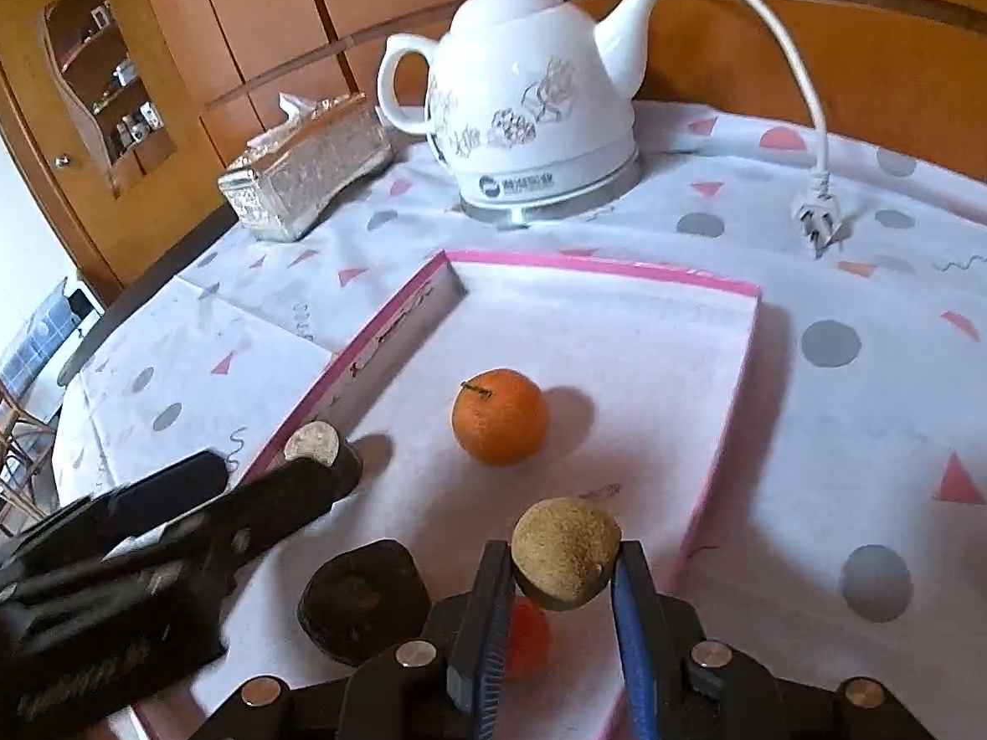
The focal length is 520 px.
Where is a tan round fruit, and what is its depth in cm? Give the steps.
Pixel: (565, 542)
Opposite edges: (543, 606), (580, 499)
Span in pixels = √((580 - 543)² + (606 - 499)²) = 113 px
Real span ≈ 2.6 cm
Distance from the camera = focal length × real span / span in pixels = 520 × 2.6 / 113 = 12.0 cm
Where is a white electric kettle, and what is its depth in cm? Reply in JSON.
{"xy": [532, 84], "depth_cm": 27.9}
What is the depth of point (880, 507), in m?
0.172
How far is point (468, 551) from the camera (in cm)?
19.5
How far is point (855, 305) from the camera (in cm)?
23.1
